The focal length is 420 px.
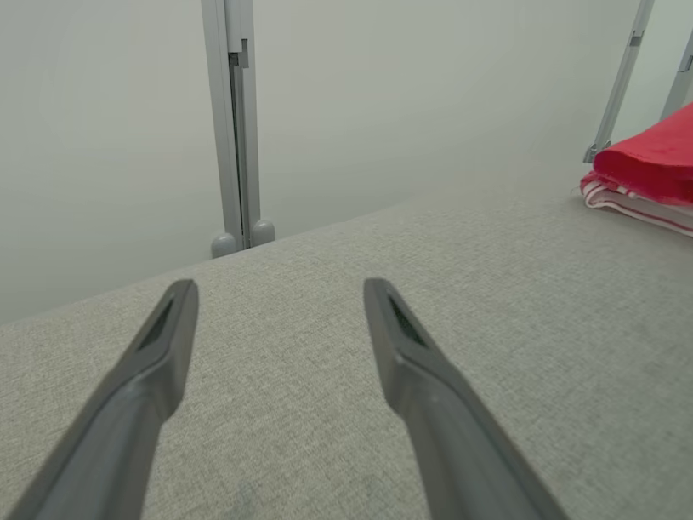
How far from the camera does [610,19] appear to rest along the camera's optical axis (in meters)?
0.997

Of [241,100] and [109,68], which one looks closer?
[109,68]

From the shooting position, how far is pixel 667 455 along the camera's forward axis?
0.182 metres

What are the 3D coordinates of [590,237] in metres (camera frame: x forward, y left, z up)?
(0.366, -0.200, 0.019)

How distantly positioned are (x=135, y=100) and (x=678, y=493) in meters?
0.557

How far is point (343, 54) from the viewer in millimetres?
622

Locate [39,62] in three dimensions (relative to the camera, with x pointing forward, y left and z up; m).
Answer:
(0.389, 0.320, 0.208)

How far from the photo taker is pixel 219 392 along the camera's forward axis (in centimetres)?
19.2

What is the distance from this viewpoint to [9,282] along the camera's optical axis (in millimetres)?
452

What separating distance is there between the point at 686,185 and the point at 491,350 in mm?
249

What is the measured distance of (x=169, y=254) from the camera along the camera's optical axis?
57.5cm

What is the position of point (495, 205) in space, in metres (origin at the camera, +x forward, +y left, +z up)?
(0.429, -0.145, 0.054)

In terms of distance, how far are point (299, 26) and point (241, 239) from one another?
0.319 m

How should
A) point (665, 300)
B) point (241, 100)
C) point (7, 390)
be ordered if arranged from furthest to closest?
1. point (241, 100)
2. point (665, 300)
3. point (7, 390)

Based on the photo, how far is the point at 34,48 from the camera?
0.382 meters

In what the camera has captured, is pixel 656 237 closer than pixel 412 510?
No

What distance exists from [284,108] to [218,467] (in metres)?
0.540

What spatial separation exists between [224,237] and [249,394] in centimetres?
46.5

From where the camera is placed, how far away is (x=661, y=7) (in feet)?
3.405

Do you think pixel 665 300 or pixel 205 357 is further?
pixel 665 300

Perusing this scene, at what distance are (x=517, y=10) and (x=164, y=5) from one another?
0.657m

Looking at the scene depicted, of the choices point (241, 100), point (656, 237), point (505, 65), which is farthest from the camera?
point (505, 65)

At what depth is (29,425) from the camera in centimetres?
16.8
